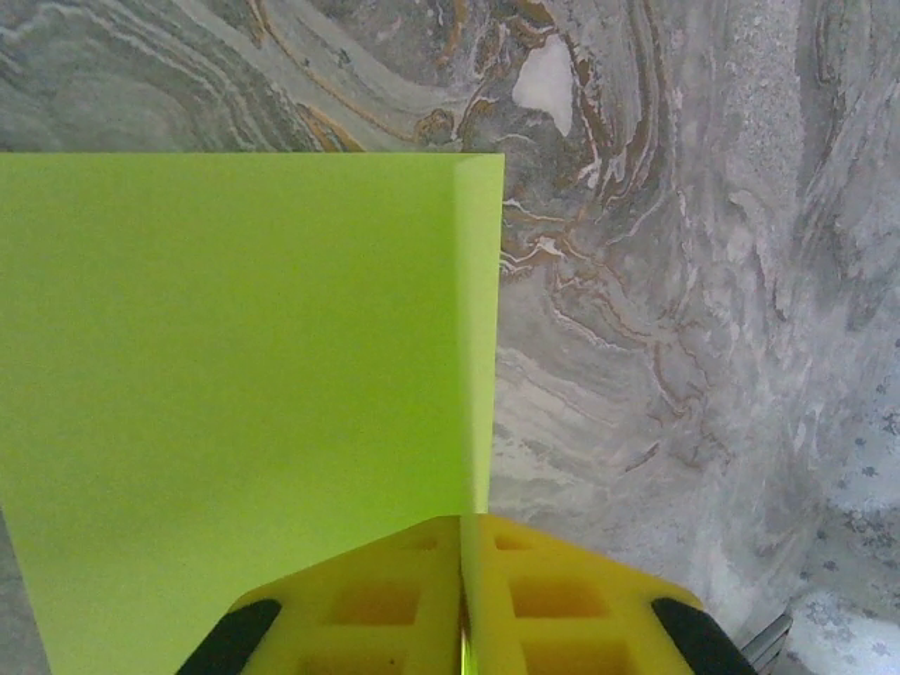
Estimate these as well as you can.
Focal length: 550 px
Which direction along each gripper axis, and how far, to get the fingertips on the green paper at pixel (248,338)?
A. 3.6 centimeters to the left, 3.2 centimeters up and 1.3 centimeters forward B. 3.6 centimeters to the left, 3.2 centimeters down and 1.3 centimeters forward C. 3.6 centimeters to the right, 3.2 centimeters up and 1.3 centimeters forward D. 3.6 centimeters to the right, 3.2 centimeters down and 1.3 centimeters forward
A. 3.6 centimeters to the left, 3.2 centimeters up and 1.3 centimeters forward
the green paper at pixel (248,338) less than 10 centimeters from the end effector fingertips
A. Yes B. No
A. Yes
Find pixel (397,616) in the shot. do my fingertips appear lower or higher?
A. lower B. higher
B. higher
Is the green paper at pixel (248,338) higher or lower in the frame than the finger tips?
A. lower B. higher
B. higher
